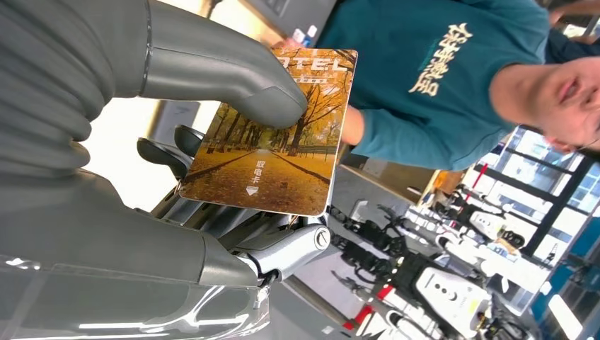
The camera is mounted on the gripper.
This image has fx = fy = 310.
the spot at column 443, row 188 distance to camera:
7.9 ft.
the spot at column 400, row 261 distance to camera:
6.5 ft.
farther item, the spot at column 363, row 202 vs the spot at column 370, row 252:
The spot at column 363, row 202.
true distance the spot at column 370, row 209 to the spot at column 475, row 278:
6.4 ft.
